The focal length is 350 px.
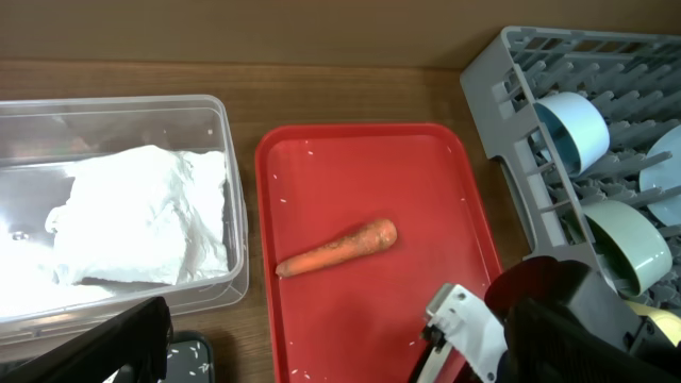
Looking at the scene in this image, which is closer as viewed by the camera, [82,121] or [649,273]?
[82,121]

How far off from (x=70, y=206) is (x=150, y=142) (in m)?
0.099

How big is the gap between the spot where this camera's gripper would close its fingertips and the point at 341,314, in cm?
31.6

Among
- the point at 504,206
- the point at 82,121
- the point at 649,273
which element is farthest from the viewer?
the point at 504,206

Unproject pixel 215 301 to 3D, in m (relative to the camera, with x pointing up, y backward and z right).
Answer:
(-0.116, -0.367, -0.134)

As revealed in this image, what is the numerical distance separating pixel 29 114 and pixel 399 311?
1.381ft

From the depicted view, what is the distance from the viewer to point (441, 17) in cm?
46.5

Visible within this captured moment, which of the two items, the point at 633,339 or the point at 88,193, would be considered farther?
the point at 88,193

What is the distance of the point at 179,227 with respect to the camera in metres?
0.340

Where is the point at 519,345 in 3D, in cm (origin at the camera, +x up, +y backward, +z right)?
(-4.0, -8.9, 4.6)

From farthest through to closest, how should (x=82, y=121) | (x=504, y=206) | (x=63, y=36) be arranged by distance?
(x=504, y=206), (x=63, y=36), (x=82, y=121)

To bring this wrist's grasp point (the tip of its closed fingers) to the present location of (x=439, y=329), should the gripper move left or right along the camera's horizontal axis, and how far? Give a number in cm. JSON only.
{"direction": "right", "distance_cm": 8.5}

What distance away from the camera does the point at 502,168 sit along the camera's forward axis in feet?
1.709

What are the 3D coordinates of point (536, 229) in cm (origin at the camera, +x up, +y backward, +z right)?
(-4.8, -45.3, 25.8)

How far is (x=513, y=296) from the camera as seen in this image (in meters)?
0.218

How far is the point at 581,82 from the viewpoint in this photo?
23.60 inches

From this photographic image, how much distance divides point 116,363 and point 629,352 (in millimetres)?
250

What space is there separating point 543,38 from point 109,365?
25.32 inches

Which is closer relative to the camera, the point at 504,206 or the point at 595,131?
the point at 595,131

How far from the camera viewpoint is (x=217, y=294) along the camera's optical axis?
0.369 metres

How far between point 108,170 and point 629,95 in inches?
29.03

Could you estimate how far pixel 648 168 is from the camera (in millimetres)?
530

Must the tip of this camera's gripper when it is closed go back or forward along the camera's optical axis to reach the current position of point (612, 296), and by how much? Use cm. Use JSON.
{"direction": "forward", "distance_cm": 10.6}

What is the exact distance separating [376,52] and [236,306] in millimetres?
395

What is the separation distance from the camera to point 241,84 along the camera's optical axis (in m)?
0.477

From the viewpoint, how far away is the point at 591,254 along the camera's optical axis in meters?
0.386

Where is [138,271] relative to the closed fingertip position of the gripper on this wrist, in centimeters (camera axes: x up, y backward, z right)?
(-3.8, -21.7, -18.4)
